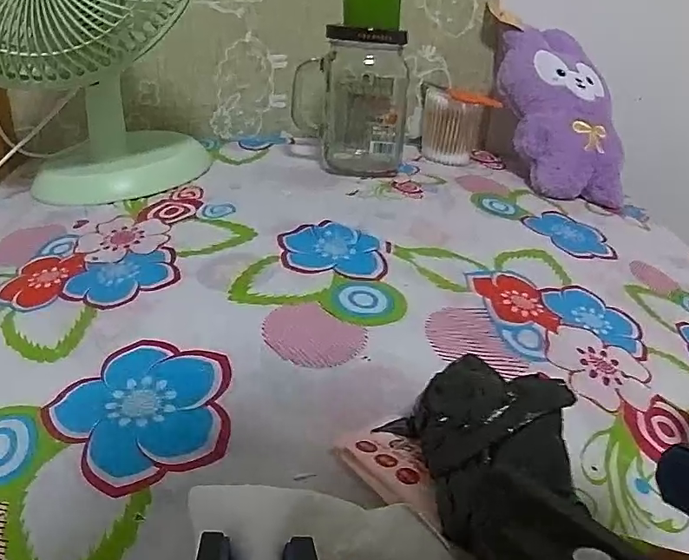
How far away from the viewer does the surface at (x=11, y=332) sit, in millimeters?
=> 255 mm.
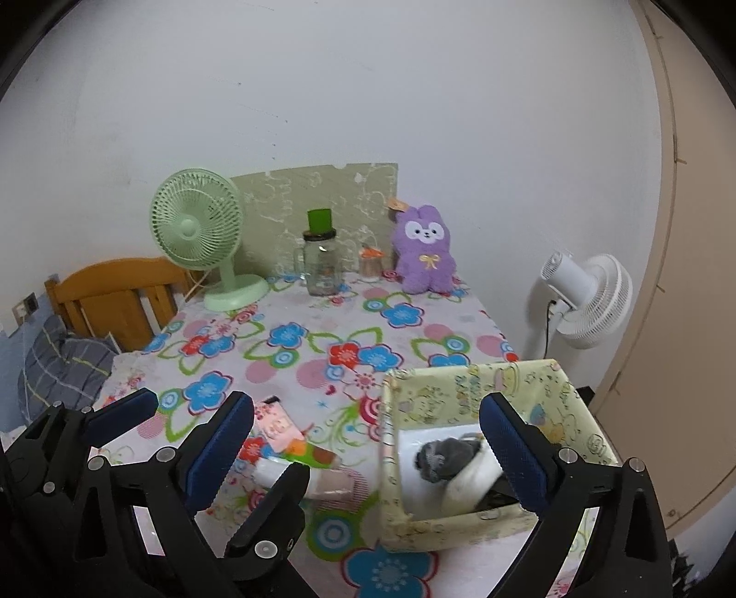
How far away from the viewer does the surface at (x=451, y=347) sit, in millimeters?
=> 452 mm.
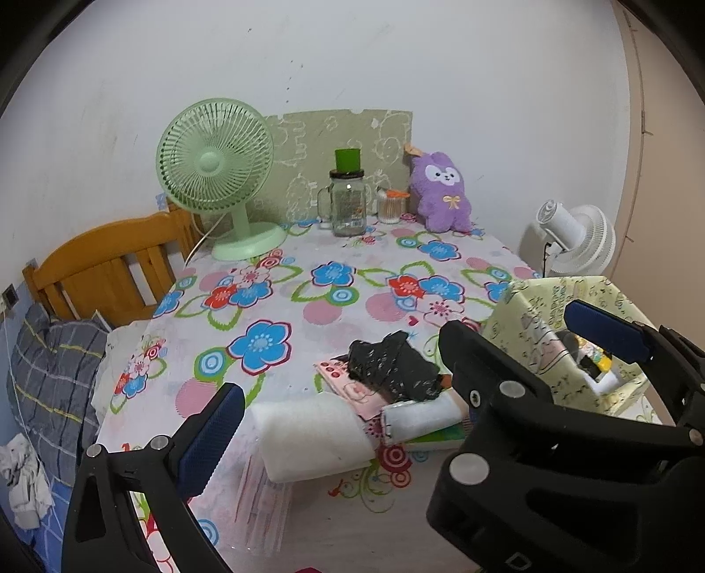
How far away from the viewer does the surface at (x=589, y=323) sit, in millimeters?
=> 107 mm.
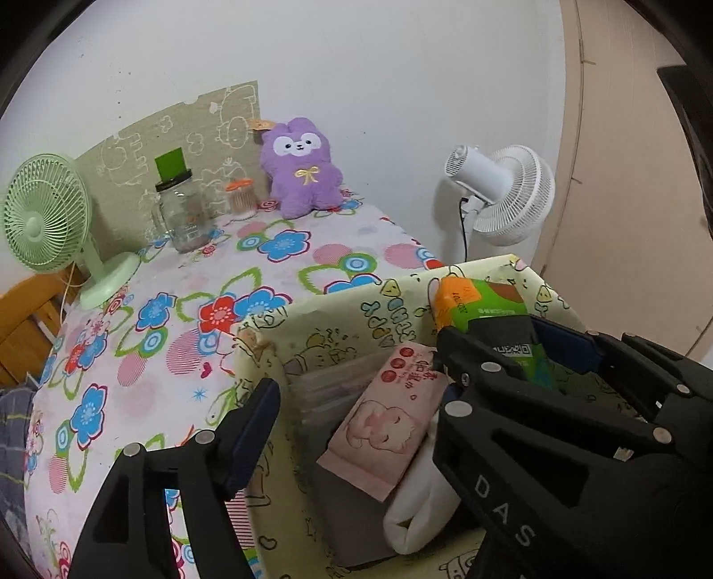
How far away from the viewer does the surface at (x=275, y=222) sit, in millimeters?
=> 464 mm.
